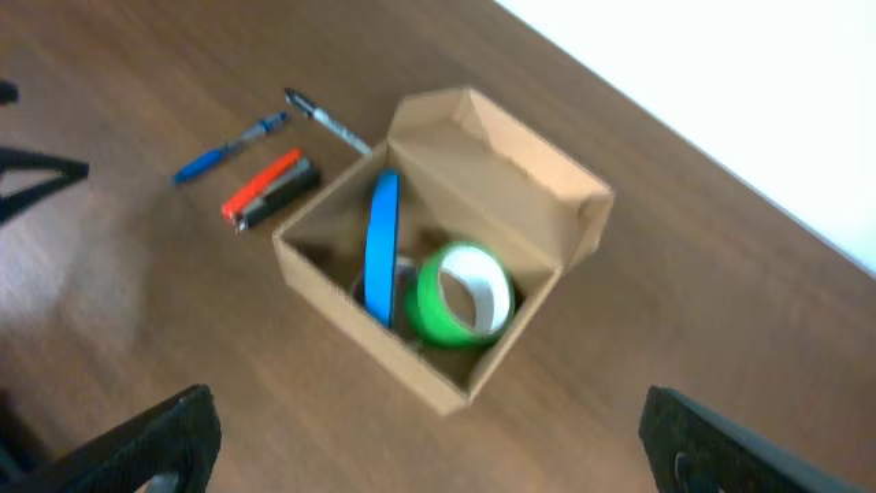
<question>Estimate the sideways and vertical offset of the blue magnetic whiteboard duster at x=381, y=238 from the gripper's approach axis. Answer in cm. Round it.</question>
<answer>The in-plane displacement from the gripper axis to the blue magnetic whiteboard duster at x=381, y=238 amounts to 5 centimetres left and 8 centimetres down.</answer>
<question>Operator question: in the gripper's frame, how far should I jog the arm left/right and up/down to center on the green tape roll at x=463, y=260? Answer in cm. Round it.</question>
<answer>To line the gripper up with the green tape roll at x=463, y=260 in its own frame, it should move 3 centimetres right and 12 centimetres down.</answer>
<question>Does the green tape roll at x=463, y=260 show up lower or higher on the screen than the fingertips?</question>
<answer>In the picture, the green tape roll at x=463, y=260 appears higher than the fingertips.</answer>
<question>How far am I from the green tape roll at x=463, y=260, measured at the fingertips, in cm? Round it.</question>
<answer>About 33 centimetres from the green tape roll at x=463, y=260.</answer>
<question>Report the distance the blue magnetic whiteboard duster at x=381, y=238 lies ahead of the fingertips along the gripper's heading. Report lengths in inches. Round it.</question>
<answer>Looks like 10 inches.</answer>
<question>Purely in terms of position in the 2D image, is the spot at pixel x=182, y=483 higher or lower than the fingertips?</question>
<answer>In the 2D image, the spot at pixel x=182, y=483 appears lower than the fingertips.</answer>
